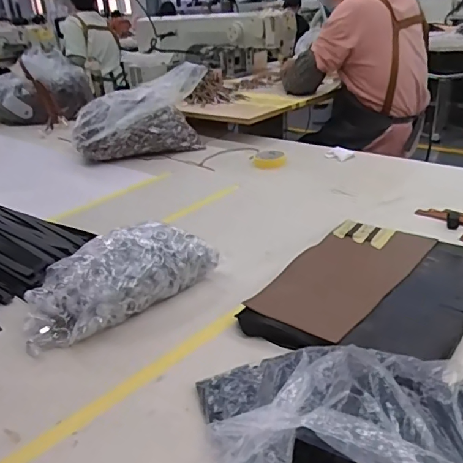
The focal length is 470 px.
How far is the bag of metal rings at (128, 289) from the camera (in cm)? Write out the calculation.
Endpoints: (25, 347), (214, 249)
True size ≈ 31.2 cm
Apparent size = √((214 - 25)² + (347 - 249)²) = 213 px
Depth = focal length · true size / apparent size = 470 · 31.2 / 213 = 68.8 cm
